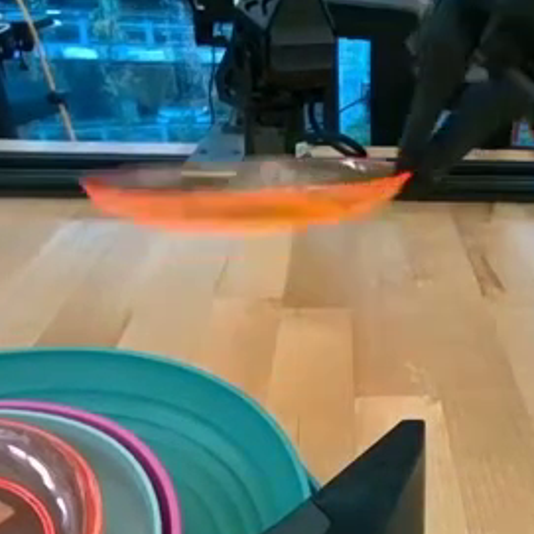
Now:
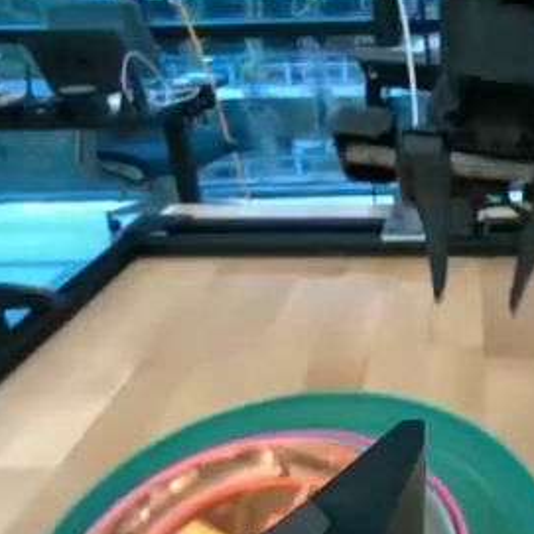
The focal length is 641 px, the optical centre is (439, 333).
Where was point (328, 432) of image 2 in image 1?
[14, 402]
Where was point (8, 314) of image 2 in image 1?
out of view
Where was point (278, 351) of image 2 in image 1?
[11, 306]
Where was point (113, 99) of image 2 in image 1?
out of view
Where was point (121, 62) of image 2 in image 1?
out of view
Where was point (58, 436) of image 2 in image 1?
out of view
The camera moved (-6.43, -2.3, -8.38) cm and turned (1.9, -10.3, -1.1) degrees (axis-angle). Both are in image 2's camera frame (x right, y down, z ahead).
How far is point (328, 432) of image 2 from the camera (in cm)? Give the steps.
In image 1: (14, 402)
Lens distortion: too large to triangulate
Depth ≈ 38.1 cm
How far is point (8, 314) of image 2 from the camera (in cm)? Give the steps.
In image 1: out of view, so can't triangulate
Depth ≈ 57.8 cm
